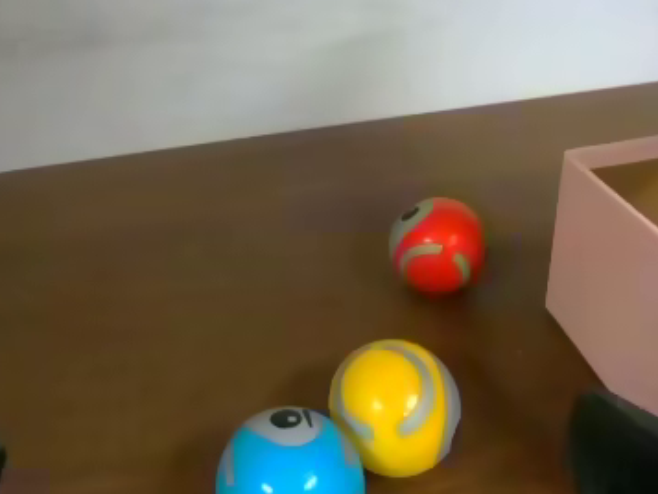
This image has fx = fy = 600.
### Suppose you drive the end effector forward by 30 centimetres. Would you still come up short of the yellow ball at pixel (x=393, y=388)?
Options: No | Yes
No

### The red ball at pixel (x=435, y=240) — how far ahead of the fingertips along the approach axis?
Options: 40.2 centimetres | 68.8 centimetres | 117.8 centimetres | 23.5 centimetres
23.5 centimetres

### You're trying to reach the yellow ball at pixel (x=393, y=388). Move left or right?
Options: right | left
right

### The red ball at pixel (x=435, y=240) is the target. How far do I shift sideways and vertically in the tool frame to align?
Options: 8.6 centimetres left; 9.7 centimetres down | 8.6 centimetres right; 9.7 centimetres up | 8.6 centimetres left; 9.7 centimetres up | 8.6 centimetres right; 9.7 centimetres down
8.6 centimetres right; 9.7 centimetres down

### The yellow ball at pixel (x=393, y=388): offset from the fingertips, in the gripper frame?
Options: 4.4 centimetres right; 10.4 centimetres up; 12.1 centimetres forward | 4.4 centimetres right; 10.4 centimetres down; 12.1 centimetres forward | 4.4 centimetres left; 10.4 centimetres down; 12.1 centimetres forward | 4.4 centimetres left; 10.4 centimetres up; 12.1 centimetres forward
4.4 centimetres right; 10.4 centimetres down; 12.1 centimetres forward

